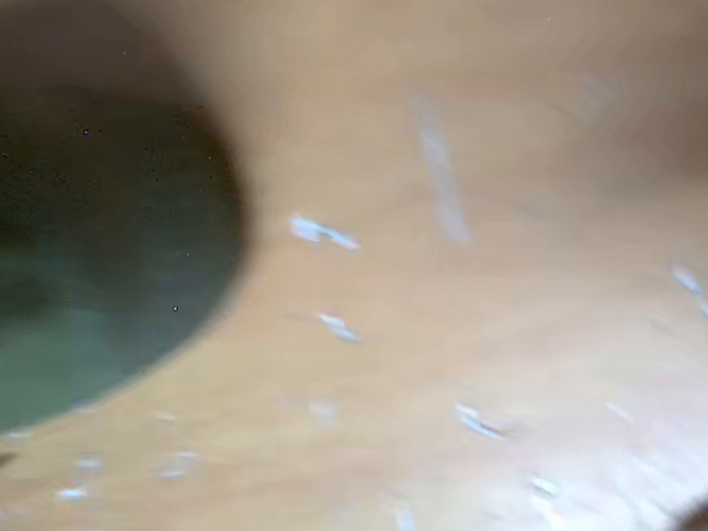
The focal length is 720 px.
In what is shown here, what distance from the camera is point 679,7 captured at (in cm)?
12.8

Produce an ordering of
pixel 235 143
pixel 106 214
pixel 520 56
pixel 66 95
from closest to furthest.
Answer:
pixel 520 56 < pixel 106 214 < pixel 235 143 < pixel 66 95

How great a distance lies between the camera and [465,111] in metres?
0.158

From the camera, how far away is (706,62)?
4.98 inches

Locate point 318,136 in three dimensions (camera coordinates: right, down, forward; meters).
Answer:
(-0.006, -0.029, 0.181)

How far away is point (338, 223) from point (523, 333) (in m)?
0.053

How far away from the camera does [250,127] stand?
0.629 feet

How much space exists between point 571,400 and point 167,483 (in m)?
0.135

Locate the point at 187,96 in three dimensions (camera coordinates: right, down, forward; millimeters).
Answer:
(-40, -41, 201)

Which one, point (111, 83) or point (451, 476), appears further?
point (111, 83)

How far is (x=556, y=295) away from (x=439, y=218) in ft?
0.106

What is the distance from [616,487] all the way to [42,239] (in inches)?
5.13

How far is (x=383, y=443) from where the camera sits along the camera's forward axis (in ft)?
0.620

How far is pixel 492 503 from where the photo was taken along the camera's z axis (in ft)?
0.571

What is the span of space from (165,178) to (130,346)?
0.037 m

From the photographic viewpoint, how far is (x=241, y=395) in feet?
0.700

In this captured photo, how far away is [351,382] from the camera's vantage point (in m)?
0.191

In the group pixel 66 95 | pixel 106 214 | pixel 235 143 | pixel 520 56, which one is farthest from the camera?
pixel 66 95

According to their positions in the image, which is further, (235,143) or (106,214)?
(235,143)

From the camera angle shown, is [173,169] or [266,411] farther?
[266,411]

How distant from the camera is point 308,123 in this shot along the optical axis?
0.598 ft

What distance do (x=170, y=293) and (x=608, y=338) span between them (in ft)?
0.336

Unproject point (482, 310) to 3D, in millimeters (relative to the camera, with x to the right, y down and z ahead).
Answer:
(31, 10, 165)
